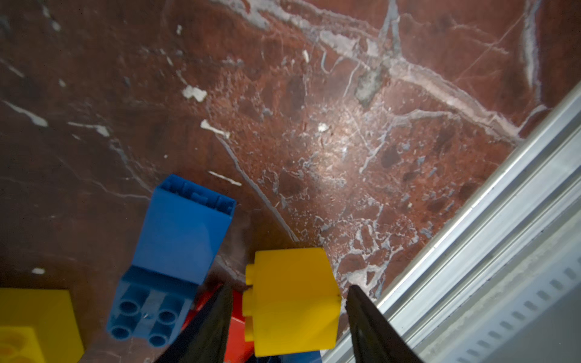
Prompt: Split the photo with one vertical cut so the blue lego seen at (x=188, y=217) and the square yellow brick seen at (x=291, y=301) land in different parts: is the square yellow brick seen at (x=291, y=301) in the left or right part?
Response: right

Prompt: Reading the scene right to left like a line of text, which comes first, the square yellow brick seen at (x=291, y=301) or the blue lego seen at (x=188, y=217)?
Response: the square yellow brick

